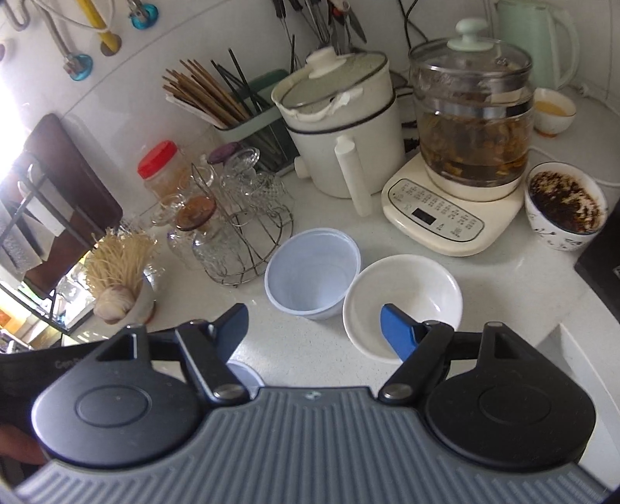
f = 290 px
Find the distance between the counter at <302, 349> and the camera. Answer: About 32.0 centimeters from the camera.
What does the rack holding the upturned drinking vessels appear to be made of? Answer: It appears to be made of metal wire.
Looking at this photo, what's the depth of the spot at <433, 216>? Answer: Estimated at 32.9 centimeters.
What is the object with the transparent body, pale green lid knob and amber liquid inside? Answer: It is an electric glass kettle.
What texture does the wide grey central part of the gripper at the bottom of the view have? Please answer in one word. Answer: Ribbed
